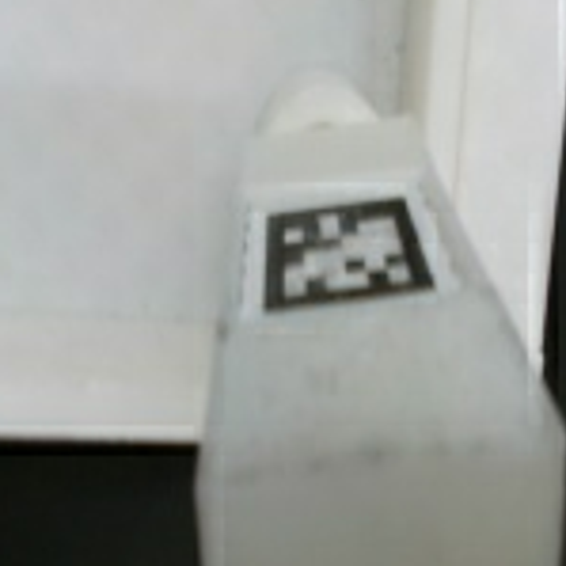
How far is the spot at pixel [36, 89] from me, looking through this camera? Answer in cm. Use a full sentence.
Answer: From the lens, the spot at pixel [36, 89] is about 13.9 cm away.
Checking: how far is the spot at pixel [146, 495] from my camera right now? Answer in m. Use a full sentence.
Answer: The spot at pixel [146, 495] appears at a camera distance of 0.157 m.
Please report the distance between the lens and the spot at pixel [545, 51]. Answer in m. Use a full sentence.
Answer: The spot at pixel [545, 51] lies at roughly 0.113 m from the camera.
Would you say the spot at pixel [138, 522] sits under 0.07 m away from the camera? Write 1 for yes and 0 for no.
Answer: 0
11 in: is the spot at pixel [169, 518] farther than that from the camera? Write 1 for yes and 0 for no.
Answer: 0
